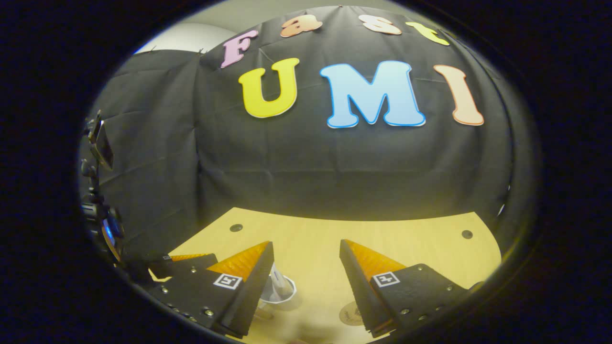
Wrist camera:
Comparing the point at (240,166) with the point at (424,226), the object at greater depth is the point at (240,166).
Comparing the point at (297,197) with the point at (211,252), the object at greater depth is the point at (297,197).
Comparing the point at (264,150) with the point at (302,90), the object at greater depth is the point at (264,150).
